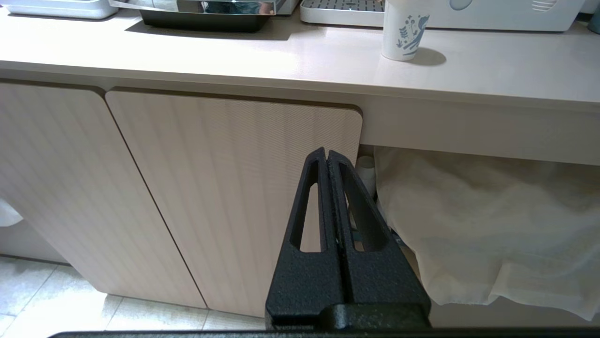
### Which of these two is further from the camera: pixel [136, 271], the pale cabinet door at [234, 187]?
Pixel [136, 271].

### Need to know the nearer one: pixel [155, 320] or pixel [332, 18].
Pixel [332, 18].

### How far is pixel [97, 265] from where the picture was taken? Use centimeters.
~92.3 centimeters.

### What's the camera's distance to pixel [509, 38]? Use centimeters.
~53.9 centimeters.

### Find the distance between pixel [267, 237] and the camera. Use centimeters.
~67.9 centimeters.

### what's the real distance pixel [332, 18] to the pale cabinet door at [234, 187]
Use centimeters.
~36.2 centimeters.

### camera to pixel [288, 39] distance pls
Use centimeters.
~52.7 centimeters.

